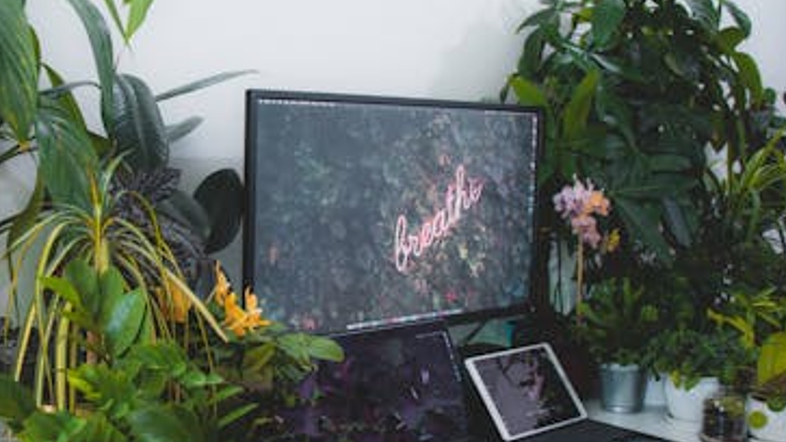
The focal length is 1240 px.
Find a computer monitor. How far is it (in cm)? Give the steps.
Pixel: (388, 209)
Edge pixels: (247, 204), (535, 215)
Size in pixels = sqrt((535 - 247)**2 + (215 - 204)**2) = 288 px
Real size ~ 46.6 cm
Depth = focal length * real size / size in pixels = 1240 * 46.6 / 288 = 200.6 cm
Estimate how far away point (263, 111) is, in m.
1.838
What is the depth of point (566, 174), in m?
2.319
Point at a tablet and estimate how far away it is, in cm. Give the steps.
Pixel: (525, 391)
Edge pixels: (466, 360), (583, 419)
Size in pixels = sqrt((583 - 466)**2 + (419 - 360)**2) = 131 px
Real size ~ 22.8 cm
Depth = focal length * real size / size in pixels = 1240 * 22.8 / 131 = 215.8 cm
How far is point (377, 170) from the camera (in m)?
1.991
